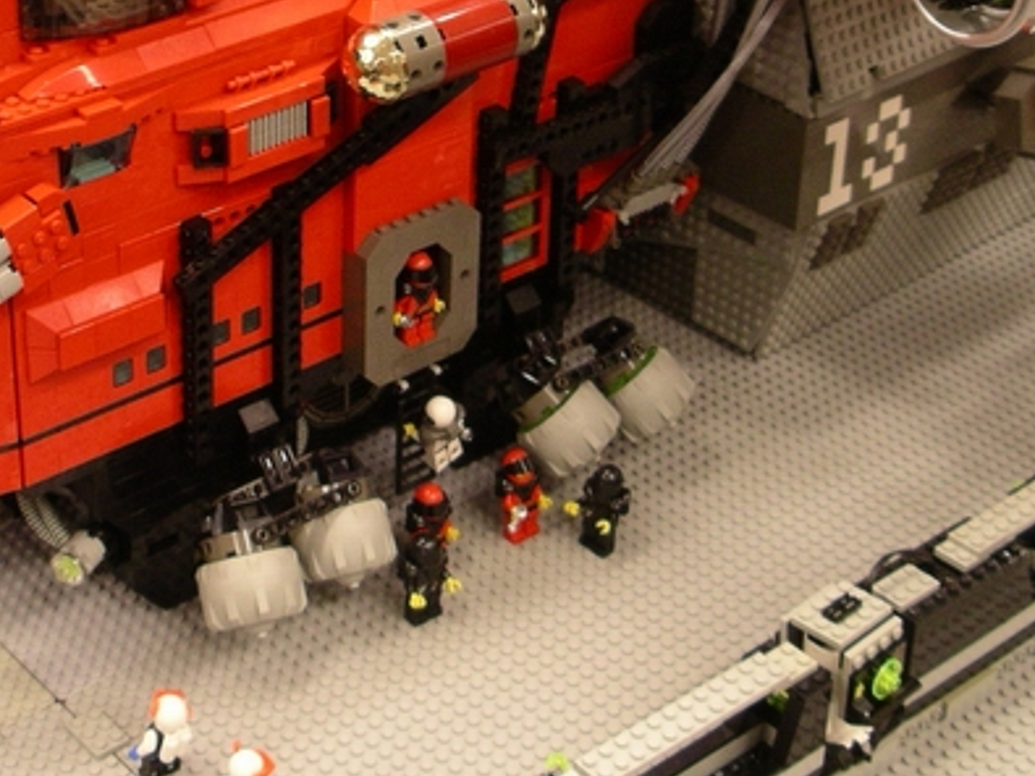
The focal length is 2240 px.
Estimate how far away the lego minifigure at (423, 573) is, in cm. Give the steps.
Edge pixels: (406, 531), (423, 624)
Actual size ≈ 4.1 cm
Size in the image = sqrt((423 - 406)^2 + (624 - 531)^2) = 95 px
Distance from the camera = focal length * actual size / size in the image = 2240 * 4.1 / 95 = 96.7 cm
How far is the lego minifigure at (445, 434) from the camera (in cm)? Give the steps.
Edge pixels: (438, 394), (438, 475)
Actual size ≈ 3.5 cm
Size in the image = 475 - 394 = 81 px
Distance from the camera = focal length * actual size / size in the image = 2240 * 3.5 / 81 = 96.8 cm
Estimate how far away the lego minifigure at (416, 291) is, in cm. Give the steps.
Edge pixels: (424, 248), (414, 348)
Actual size ≈ 4.4 cm
Size in the image = sqrt((424 - 414)^2 + (348 - 248)^2) = 100 px
Distance from the camera = focal length * actual size / size in the image = 2240 * 4.4 / 100 = 98.6 cm
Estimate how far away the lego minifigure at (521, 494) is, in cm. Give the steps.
Edge pixels: (512, 444), (527, 540)
Actual size ≈ 4.4 cm
Size in the image = sqrt((527 - 512)^2 + (540 - 444)^2) = 97 px
Distance from the camera = focal length * actual size / size in the image = 2240 * 4.4 / 97 = 101.6 cm
